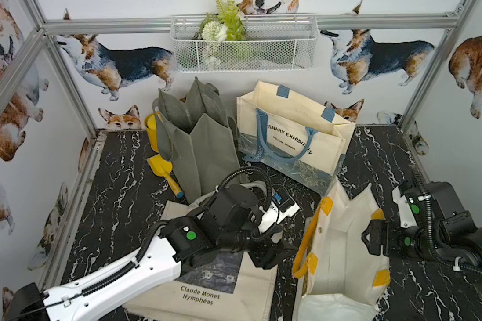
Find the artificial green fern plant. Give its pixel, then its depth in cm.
(226, 24), 83.4 cm
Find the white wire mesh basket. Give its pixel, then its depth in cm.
(271, 42), 86.0 cm
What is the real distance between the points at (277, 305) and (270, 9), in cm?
80.6
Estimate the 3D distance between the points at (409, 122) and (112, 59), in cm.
107.9
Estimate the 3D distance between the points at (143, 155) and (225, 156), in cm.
36.5
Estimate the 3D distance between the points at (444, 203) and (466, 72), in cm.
66.6
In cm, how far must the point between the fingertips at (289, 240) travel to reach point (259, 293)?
22.1
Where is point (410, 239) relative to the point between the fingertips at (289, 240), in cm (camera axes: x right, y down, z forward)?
18.8, -3.6, -13.3
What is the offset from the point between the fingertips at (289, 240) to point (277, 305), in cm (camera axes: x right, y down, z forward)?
-1.0, 20.0, 13.6
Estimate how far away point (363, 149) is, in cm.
117.7
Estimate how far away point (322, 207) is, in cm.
76.6
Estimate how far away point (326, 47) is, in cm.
100.6
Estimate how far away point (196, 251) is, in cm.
51.0
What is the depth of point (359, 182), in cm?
108.7
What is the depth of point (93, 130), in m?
1.242
